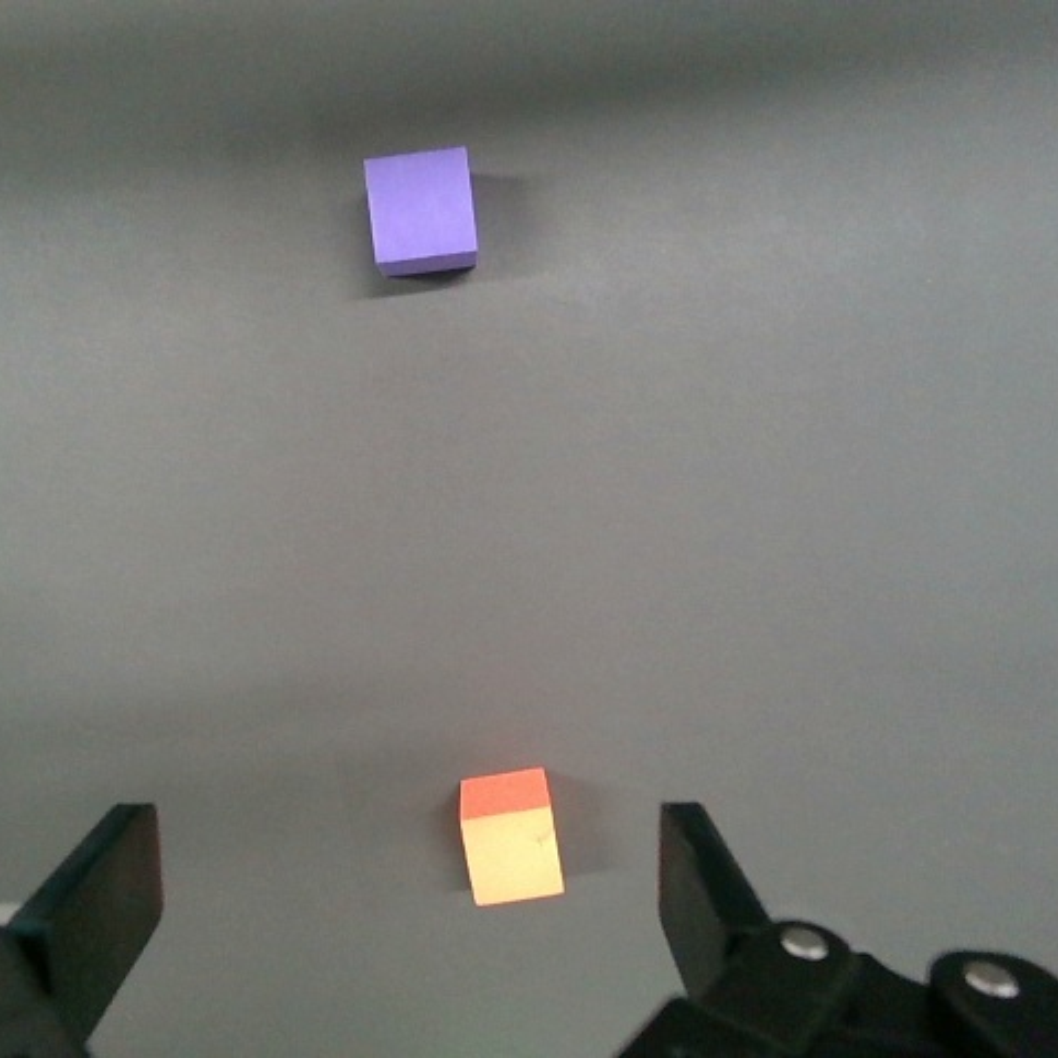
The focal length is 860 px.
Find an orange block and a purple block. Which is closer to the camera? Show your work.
Orange block: pixel (512, 838), depth ≈ 57.0 cm
Purple block: pixel (419, 210), depth ≈ 51.2 cm
Depths: 51.2 < 57.0
Closer to the camera: purple block
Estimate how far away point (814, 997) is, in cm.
9.5
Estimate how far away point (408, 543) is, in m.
0.595
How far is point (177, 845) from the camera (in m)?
0.636
